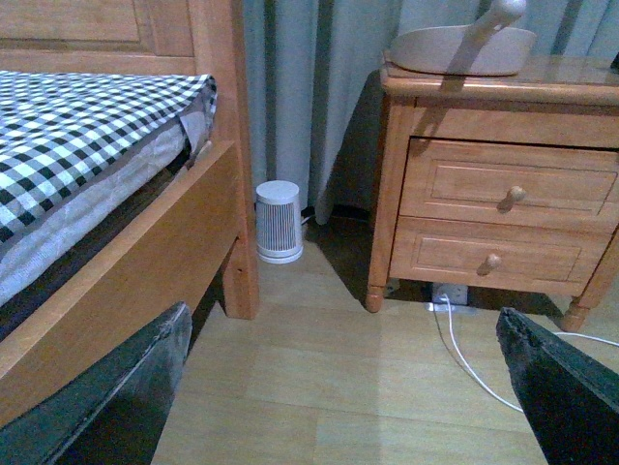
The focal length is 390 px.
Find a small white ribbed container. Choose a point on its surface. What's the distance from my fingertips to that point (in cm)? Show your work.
Where the fingertips would meet: pixel (342, 319), depth ≈ 10.2 cm
Small white ribbed container: pixel (278, 207), depth ≈ 93.0 cm
Forward = object depth - fingertip depth = 93.0 - 10.2 = 82.8 cm
Right of the fingertips ≈ -8.4 cm
Down from the fingertips ≈ -9.3 cm
Distance = sqrt(forward^2 + right^2 + down^2) = sqrt(82.8^2 + (-8.4)^2 + (-9.3)^2) = 83.7 cm
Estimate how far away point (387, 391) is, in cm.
69.0
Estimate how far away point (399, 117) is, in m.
0.621
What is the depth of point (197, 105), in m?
0.502
